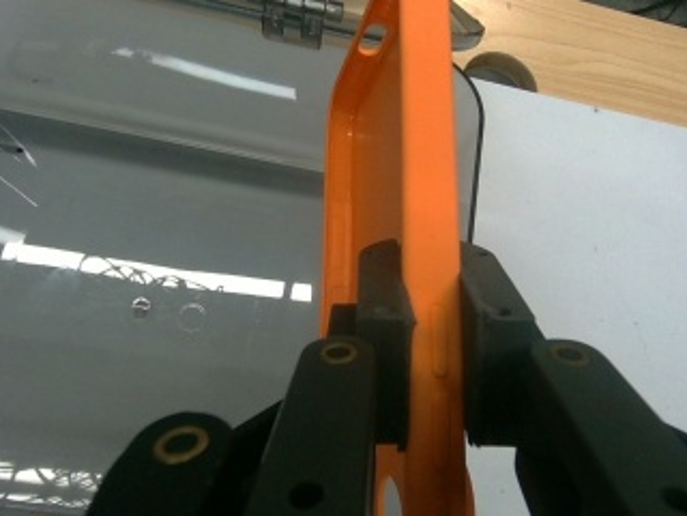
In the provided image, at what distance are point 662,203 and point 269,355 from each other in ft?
0.761

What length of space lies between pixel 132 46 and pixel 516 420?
0.842 ft

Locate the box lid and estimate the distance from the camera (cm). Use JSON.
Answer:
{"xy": [140, 183], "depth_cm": 22.7}

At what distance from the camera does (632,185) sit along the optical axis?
9.99 inches

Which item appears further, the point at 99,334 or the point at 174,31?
the point at 174,31

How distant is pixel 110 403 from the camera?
0.657ft

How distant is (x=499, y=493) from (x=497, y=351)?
0.165 metres

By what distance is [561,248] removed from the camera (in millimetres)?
239

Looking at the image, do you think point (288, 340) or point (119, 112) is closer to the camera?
point (288, 340)

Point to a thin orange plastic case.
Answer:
(398, 162)

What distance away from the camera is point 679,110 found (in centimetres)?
29.7

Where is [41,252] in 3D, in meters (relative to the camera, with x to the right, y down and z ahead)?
(-0.132, -0.002, 0.214)

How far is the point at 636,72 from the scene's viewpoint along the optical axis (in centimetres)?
30.2

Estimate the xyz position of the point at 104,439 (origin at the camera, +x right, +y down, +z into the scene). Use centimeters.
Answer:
(-9.7, 7.4, 19.6)

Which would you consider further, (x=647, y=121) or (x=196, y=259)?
(x=647, y=121)

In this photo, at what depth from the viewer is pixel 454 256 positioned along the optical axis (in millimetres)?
91

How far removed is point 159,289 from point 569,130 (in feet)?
0.770

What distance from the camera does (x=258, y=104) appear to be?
24.4 cm

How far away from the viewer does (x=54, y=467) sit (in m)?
0.192
